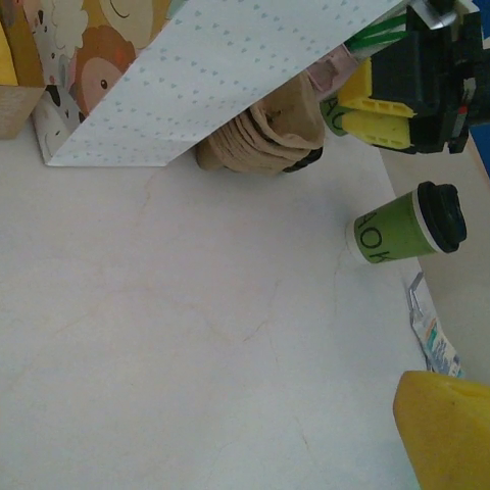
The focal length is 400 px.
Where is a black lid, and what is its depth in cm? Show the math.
Pixel: (439, 199)
Edge pixels: (435, 184), (451, 251)
Span in pixels = sqrt((451 - 435)^2 + (251 - 184)^2) = 69 px
Physical span ≈ 8.0 cm
Distance = focal length * physical span / span in pixels = 400 * 8.0 / 69 = 46.4 cm
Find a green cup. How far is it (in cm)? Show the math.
Pixel: (422, 224)
Edge pixels: (400, 197), (409, 256)
Span in pixels = sqrt((409 - 400)^2 + (256 - 197)^2) = 60 px
Physical span ≈ 7.3 cm
Distance = focal length * physical span / span in pixels = 400 * 7.3 / 60 = 48.7 cm
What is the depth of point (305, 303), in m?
0.429
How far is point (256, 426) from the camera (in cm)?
33.0
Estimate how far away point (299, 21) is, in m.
0.207
